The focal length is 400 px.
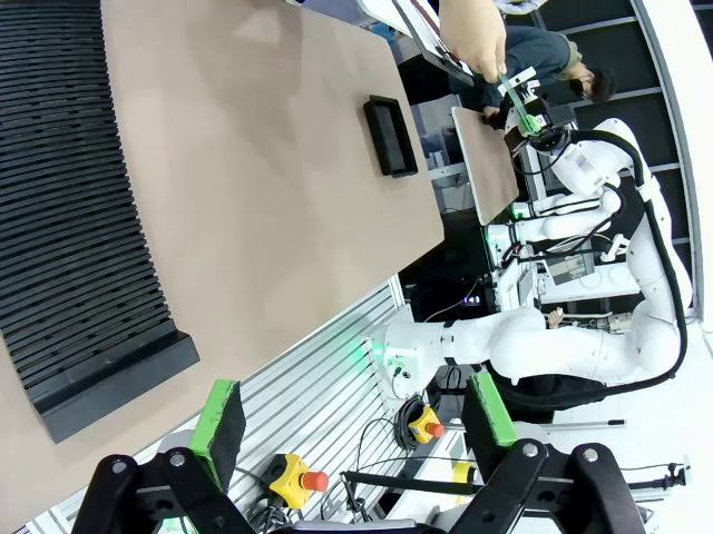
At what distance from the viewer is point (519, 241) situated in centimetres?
196.8

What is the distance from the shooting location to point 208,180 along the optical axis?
480 millimetres

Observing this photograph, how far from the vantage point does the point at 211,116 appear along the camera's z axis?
491mm

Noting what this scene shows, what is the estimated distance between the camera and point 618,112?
3601mm

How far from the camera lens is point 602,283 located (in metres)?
3.698

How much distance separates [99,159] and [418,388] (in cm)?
91.4

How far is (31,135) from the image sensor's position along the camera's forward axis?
27.3 cm

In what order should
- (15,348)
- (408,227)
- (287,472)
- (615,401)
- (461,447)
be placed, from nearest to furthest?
1. (15,348)
2. (287,472)
3. (408,227)
4. (461,447)
5. (615,401)

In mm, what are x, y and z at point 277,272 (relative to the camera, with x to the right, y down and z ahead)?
(-111, -2, 566)

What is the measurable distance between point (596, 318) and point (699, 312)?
4.567ft

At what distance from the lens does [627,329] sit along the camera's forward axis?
4.059 m

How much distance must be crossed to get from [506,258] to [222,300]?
1.827 metres

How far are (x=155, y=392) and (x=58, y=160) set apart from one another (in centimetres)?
25.7

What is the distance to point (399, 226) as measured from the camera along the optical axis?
2.894ft

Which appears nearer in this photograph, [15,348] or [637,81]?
[15,348]

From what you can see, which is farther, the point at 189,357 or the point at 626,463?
the point at 626,463

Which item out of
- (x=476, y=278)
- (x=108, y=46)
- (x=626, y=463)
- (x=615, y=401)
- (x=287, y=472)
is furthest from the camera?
(x=615, y=401)

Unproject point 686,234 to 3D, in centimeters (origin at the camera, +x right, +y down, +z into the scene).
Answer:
(387.6, -45.6, 358.9)

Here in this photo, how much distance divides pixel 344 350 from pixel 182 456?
2.710 feet

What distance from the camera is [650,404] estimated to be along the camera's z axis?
116.75 inches

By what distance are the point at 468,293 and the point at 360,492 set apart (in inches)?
76.83

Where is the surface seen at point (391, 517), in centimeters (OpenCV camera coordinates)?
(9.2, 63.6, 91.4)

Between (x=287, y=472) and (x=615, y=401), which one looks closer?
(x=287, y=472)
